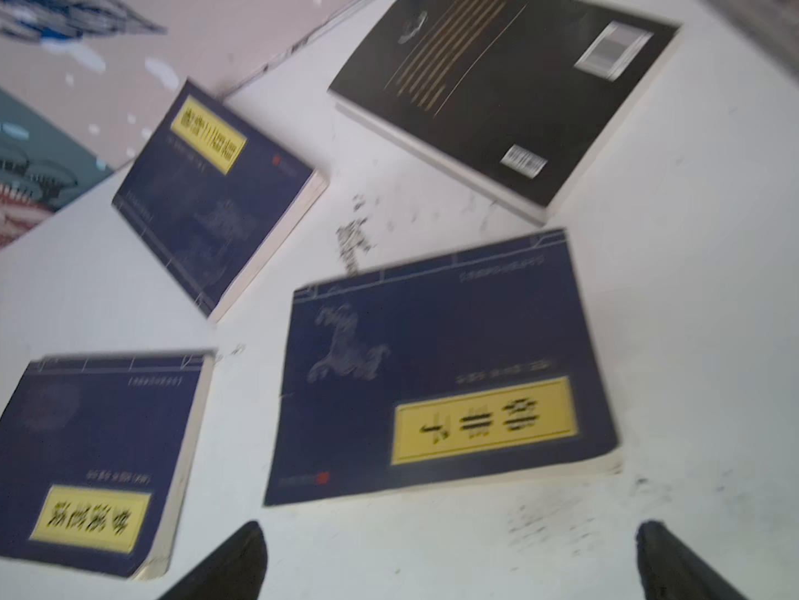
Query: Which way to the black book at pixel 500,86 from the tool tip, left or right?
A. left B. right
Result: B
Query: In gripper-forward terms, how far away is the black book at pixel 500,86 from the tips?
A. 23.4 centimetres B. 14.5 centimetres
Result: A
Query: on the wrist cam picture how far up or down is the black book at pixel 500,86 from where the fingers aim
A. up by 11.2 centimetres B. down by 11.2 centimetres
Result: A
